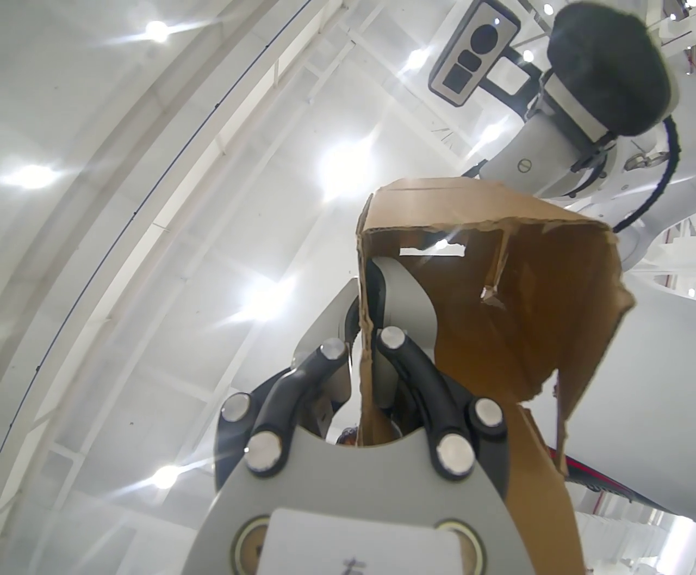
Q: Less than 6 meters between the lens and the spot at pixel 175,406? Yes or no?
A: yes
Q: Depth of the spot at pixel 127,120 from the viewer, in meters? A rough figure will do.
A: Somewhere near 3.1 meters.
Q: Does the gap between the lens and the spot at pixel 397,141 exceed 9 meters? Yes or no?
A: no
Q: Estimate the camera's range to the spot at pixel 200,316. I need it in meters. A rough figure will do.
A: I'd estimate 3.9 meters.
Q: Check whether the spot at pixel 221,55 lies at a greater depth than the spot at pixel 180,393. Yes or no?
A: no
